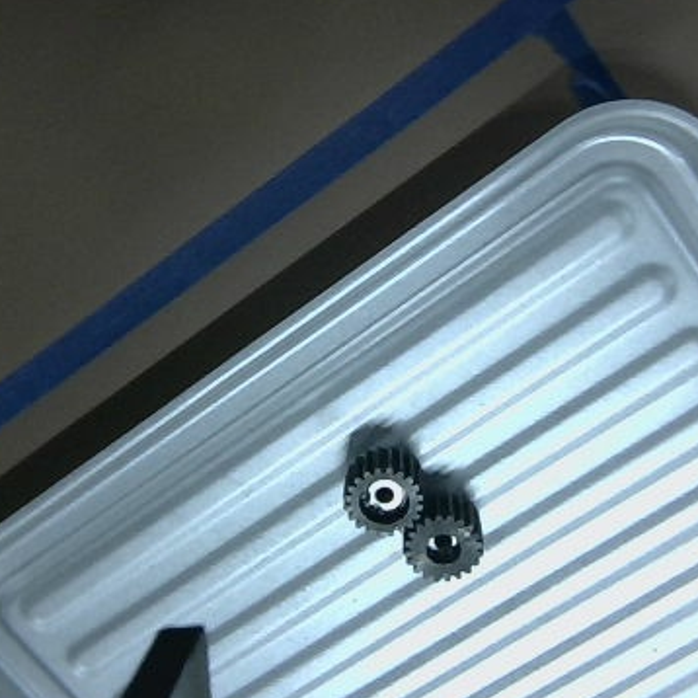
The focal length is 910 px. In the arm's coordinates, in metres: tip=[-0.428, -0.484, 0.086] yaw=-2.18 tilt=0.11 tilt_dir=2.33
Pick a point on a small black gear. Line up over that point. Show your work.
Small black gear: pixel (383, 500)
Where the gripper would land: (462, 456)
Error right in the image ≈ -0.021 m
Error up in the image ≈ -0.010 m
Image right, in the arm's axes = (cos(yaw), sin(yaw)) = (cos(-2.18), sin(-2.18)) = (-0.572, -0.820)
Image up, in the arm's axes = (-sin(yaw), cos(yaw)) = (0.820, -0.572)
Move = error right × image right + error up × image up = -0.021 × (-0.572, -0.820) + (-0.010) × (0.820, -0.572) = (0.004, 0.023) m
New position = tip + move = (-0.428, -0.484) + (0.004, 0.023) = (-0.424, -0.461) m
Distance to move = √(0.004² + 0.023²) = 0.023 m
Already lined up (within 0.02 m)? 0.023 ≥ 0.02, so no
